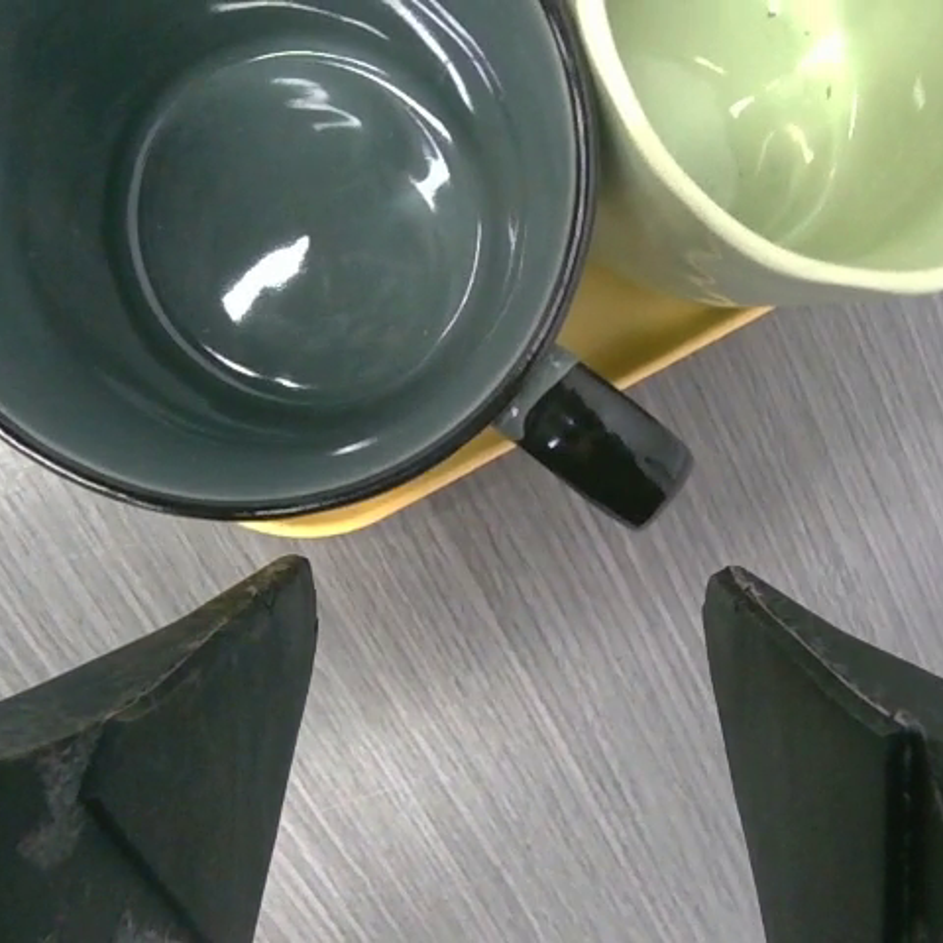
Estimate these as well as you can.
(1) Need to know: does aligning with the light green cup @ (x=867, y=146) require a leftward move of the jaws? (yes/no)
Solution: No
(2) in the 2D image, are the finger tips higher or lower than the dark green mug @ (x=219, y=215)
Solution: Lower
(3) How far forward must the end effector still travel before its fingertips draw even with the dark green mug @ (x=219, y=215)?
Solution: About 7.2 centimetres
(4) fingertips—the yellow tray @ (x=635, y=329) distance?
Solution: About 7.8 centimetres
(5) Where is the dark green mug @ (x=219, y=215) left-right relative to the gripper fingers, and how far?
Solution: Left: 6.0 centimetres
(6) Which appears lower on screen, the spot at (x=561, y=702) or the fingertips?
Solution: The spot at (x=561, y=702)
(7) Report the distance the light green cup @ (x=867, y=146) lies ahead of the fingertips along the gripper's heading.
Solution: About 9.5 centimetres
